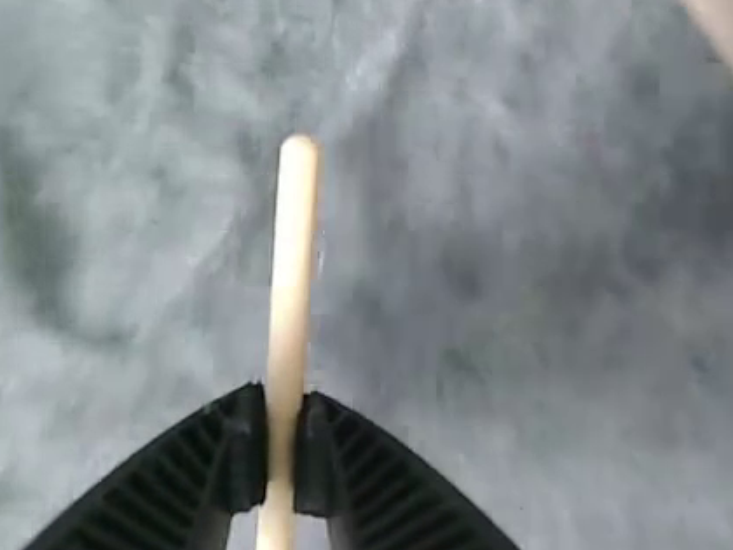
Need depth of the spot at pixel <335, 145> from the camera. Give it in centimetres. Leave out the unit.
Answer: 13.0
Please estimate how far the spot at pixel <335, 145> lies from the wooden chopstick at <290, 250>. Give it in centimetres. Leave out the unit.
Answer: 2.2
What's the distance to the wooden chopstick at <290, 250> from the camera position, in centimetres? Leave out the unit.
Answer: 11.9
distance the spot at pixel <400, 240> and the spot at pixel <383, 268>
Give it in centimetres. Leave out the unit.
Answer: 0.6
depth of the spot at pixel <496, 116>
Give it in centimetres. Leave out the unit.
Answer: 13.0
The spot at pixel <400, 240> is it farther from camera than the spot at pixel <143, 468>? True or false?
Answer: true
